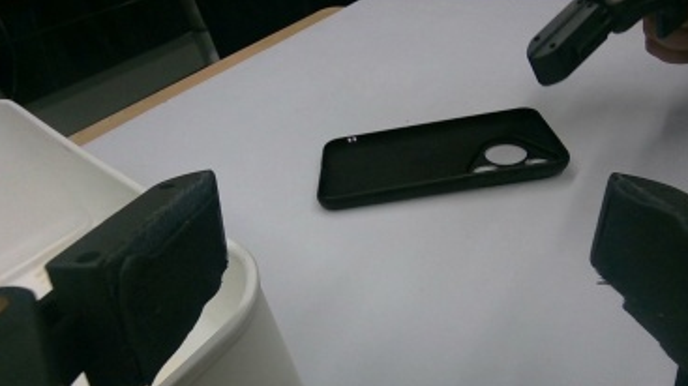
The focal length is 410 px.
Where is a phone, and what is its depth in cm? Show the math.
Position in the image: (443, 160)
Endpoints: (320, 176), (558, 138)
Span in the image = √((558 − 320)² + (176 − 138)²) = 241 px
True span ≈ 17.5 cm
Depth = focal length × true span ÷ span in the image = 410 × 17.5 ÷ 241 = 29.8 cm
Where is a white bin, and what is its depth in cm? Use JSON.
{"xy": [42, 207], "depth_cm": 27.4}
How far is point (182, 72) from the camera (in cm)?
175.9
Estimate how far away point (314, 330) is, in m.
0.207
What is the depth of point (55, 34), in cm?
145.8
